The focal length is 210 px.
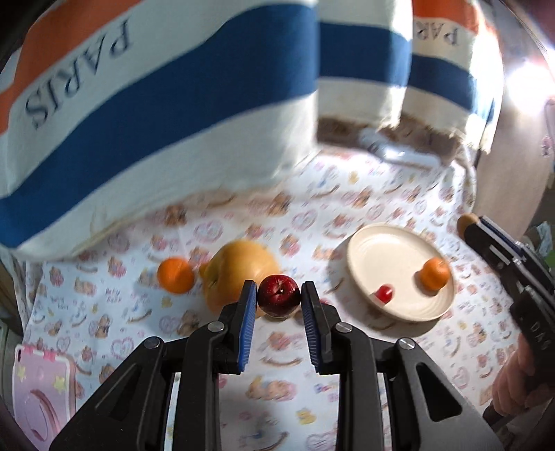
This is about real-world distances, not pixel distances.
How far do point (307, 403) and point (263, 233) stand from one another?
0.222m

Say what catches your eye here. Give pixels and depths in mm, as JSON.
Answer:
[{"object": "plate", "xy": [360, 249], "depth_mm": 319}, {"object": "red apple", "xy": [279, 294], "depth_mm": 121}, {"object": "tomato", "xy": [384, 293], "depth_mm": 245}, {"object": "orange", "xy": [433, 273], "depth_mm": 250}, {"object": "pomelo", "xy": [239, 266], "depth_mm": 190}]

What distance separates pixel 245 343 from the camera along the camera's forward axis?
0.077 meters

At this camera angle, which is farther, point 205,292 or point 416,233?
point 416,233

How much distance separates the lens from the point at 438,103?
20.1 centimetres

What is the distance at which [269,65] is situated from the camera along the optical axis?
8.9cm

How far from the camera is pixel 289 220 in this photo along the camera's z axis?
29.5 centimetres

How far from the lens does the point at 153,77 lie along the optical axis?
10.6 centimetres

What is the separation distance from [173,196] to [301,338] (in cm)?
19.8

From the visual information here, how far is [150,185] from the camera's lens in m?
0.152

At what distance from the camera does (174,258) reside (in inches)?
9.93

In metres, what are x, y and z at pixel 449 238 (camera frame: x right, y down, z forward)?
(0.448, 0.019, 0.418)

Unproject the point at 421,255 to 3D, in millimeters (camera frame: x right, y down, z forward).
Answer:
(262, 43, 318)

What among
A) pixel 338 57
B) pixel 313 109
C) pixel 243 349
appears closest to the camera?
pixel 243 349

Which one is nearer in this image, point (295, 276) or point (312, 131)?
point (312, 131)

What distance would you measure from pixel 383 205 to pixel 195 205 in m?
0.296

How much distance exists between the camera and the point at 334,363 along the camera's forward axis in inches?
2.62

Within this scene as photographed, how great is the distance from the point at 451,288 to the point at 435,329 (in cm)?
7.5
